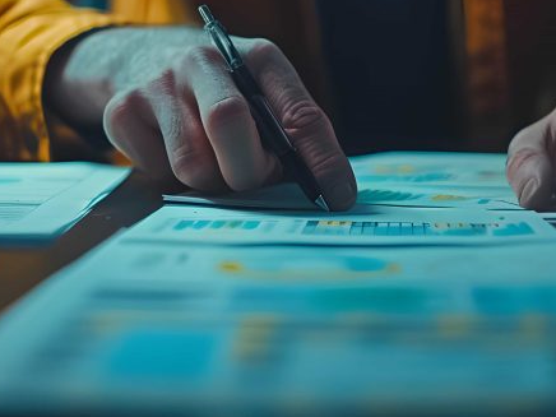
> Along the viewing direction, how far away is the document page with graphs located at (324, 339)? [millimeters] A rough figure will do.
261
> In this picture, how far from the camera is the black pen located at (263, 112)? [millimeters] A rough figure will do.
424
